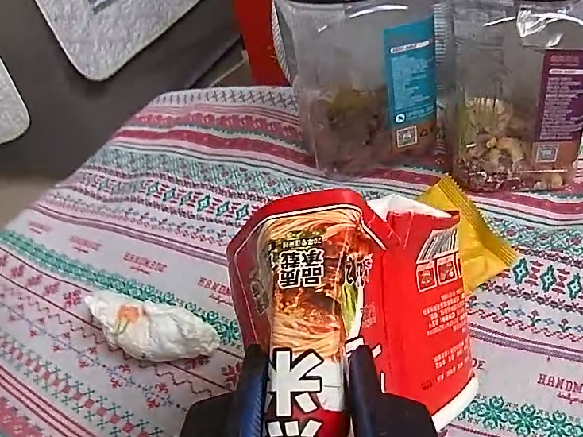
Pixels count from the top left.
The breadth of the crumpled white tissue is about 3.4 centimetres.
The crumpled white tissue lies at roughly 26.4 centimetres from the camera.
Of the two, the crumpled red noodle bag and the yellow packet, the one nearest the camera is the crumpled red noodle bag.
